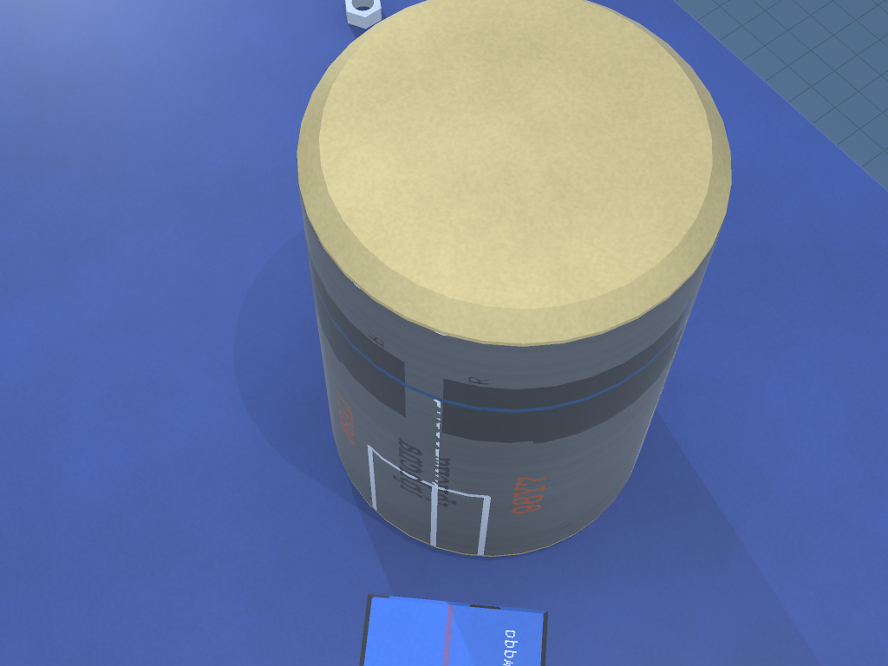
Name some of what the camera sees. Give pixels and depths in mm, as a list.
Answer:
- nut [363,16]: 374 mm

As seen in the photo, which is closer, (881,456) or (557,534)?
(557,534)

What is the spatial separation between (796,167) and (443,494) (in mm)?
149

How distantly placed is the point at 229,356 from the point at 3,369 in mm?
54

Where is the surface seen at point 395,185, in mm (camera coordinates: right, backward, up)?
(-8, -221, 24)

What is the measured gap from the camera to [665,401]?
1.066 feet

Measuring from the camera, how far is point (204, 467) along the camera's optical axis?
1.032 feet

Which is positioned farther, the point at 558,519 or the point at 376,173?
the point at 558,519

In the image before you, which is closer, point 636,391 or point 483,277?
point 483,277

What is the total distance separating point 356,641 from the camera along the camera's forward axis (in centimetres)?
29.6

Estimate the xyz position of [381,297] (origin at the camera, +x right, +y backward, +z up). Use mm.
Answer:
(-10, -214, 6)

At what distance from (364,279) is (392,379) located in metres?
0.027

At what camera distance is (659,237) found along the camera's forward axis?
0.711 ft

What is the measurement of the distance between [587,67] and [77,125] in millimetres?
178

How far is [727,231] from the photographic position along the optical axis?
34.8cm

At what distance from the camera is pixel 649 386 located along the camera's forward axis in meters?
0.252

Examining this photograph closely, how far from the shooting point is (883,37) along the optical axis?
154.5 cm

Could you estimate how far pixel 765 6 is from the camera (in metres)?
1.565
